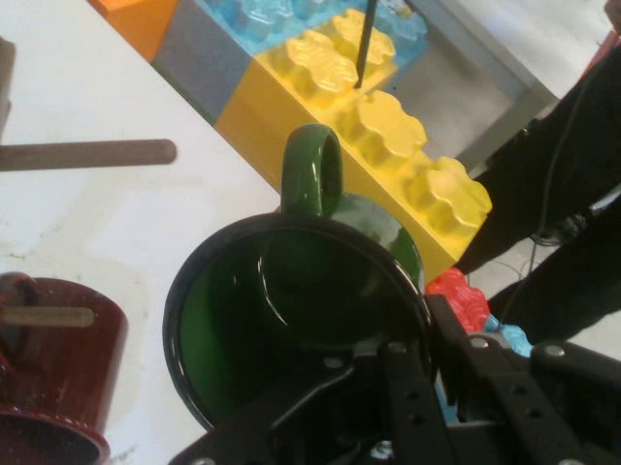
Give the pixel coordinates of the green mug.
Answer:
[292, 329]

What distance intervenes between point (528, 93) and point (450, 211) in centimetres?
41.3

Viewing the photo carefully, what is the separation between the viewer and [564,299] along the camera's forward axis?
3.317ft

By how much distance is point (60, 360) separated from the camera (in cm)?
31.6

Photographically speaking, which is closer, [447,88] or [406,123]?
[406,123]

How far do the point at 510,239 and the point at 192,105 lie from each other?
0.587 m

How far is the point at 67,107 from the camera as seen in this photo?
560 millimetres

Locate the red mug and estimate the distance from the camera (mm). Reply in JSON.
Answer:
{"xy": [52, 374], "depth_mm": 309}

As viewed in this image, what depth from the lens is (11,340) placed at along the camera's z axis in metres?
0.304

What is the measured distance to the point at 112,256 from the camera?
0.505 meters

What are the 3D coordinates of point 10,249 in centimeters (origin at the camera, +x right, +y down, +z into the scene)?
(-23.7, 1.4, 46.6)

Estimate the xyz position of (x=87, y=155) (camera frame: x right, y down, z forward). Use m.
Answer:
(-0.076, -0.026, 0.201)

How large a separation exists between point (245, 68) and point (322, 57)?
12.0 centimetres

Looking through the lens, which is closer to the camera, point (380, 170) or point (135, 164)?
point (135, 164)

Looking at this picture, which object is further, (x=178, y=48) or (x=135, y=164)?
(x=178, y=48)

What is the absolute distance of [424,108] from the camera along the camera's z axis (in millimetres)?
1939

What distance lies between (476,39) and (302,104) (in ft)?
1.593

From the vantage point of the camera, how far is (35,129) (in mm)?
531

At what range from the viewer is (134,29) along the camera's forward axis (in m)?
0.836
